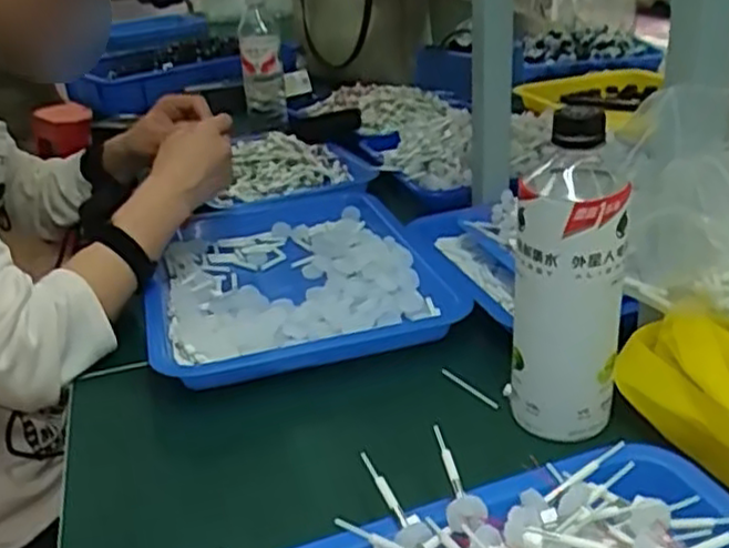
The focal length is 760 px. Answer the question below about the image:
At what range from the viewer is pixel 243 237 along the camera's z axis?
2.758 feet

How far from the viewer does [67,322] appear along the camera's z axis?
611mm

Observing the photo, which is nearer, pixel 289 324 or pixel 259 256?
pixel 289 324

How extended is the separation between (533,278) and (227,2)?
5.521 feet

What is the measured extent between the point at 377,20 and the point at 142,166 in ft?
2.829

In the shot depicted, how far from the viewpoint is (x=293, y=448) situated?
1.862ft

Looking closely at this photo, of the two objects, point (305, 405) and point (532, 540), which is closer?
point (532, 540)

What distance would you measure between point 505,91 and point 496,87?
0.011m

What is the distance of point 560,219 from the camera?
0.441m

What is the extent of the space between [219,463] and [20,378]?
0.539 ft

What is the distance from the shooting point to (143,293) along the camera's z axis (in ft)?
2.186

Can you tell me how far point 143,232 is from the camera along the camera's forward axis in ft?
2.370

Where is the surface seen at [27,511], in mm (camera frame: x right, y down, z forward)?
(-335, 236, 755)

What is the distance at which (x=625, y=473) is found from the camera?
410mm

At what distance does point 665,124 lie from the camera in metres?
0.477

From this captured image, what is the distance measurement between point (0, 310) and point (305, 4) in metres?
1.366

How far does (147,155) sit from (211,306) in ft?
0.821

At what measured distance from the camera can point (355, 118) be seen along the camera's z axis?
3.582ft

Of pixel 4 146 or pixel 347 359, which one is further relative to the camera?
pixel 4 146

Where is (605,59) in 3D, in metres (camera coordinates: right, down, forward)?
(0.486, -0.433, 1.533)

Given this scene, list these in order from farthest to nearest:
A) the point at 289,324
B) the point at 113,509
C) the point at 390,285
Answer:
the point at 390,285 > the point at 289,324 > the point at 113,509

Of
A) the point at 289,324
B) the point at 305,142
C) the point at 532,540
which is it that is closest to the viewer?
the point at 532,540

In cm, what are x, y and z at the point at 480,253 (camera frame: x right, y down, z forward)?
(11.5, -2.0, 75.7)
